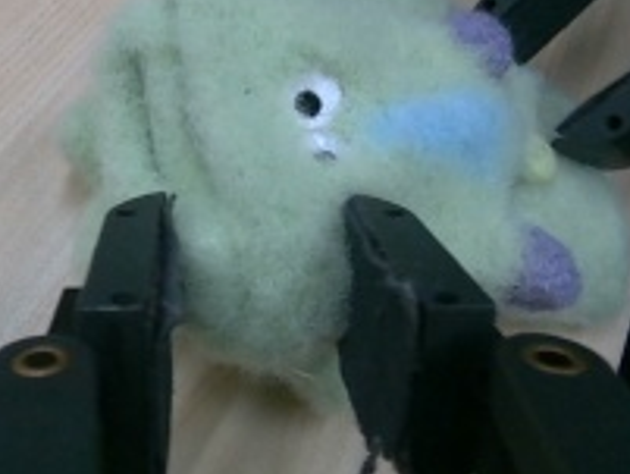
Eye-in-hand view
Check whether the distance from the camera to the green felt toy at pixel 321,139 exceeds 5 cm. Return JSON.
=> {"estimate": true}
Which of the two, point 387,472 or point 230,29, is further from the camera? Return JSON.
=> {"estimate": "point 387,472"}
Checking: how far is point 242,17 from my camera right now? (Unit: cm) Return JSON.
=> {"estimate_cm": 11}
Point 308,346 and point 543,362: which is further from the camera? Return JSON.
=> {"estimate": "point 308,346"}
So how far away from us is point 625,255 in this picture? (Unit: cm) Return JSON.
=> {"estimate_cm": 15}
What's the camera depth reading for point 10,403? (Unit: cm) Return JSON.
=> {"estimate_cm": 6}
